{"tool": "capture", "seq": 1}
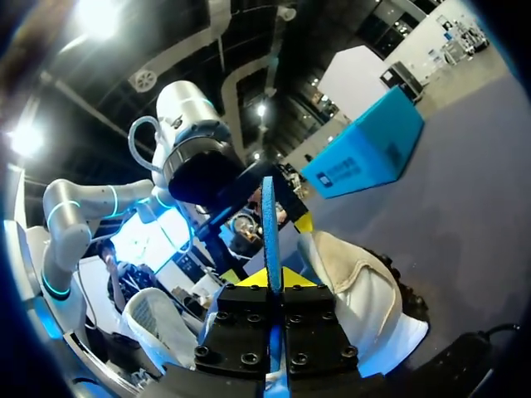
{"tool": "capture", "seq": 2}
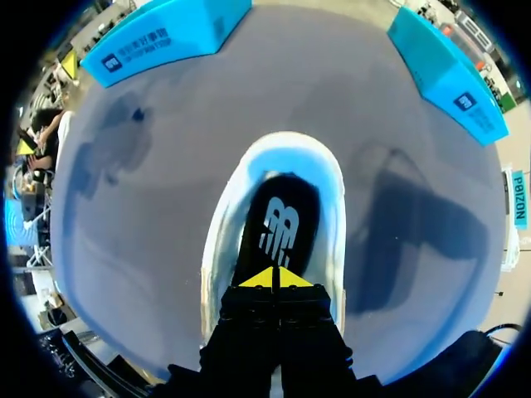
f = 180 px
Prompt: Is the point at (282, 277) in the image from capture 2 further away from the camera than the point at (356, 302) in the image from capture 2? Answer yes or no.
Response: no

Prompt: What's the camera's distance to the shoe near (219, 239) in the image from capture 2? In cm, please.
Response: 10 centimetres

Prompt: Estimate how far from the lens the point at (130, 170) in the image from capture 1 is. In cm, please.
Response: 457 centimetres

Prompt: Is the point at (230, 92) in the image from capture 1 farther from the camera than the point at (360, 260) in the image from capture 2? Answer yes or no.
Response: yes

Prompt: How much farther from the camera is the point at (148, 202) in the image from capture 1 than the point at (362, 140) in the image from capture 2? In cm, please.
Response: 29 centimetres

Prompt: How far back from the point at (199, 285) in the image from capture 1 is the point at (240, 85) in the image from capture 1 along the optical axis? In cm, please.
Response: 168 centimetres

